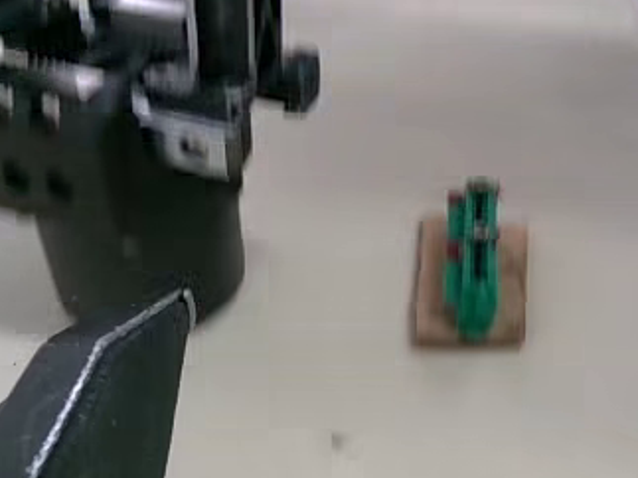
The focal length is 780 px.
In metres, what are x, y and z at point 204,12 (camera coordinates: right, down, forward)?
(-0.020, -0.041, 0.145)

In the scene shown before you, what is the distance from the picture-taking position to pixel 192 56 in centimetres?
14.9

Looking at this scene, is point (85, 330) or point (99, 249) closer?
point (85, 330)

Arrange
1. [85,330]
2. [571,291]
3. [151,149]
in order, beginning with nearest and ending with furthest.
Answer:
1. [85,330]
2. [151,149]
3. [571,291]

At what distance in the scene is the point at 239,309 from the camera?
0.662ft

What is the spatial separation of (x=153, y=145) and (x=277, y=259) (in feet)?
0.23

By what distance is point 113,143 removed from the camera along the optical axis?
0.15 meters

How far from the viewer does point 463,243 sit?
19.6cm

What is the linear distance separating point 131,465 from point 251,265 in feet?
0.44

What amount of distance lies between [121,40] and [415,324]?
94 mm

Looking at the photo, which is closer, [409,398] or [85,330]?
[85,330]

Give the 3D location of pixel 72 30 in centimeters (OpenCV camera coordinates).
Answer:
(-5.4, -4.6, 18.1)

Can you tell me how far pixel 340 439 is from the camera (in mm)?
168

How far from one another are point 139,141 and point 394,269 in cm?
8.4

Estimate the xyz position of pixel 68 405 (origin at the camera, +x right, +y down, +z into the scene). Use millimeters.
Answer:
(-22, 15, 70)

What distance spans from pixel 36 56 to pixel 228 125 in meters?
0.06

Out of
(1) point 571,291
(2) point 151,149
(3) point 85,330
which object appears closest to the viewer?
(3) point 85,330

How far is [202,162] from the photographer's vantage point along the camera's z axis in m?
0.15

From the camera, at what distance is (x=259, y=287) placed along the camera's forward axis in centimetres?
20.8

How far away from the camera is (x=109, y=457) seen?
75 millimetres

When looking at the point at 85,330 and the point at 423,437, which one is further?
the point at 423,437

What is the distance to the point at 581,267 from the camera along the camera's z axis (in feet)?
0.69
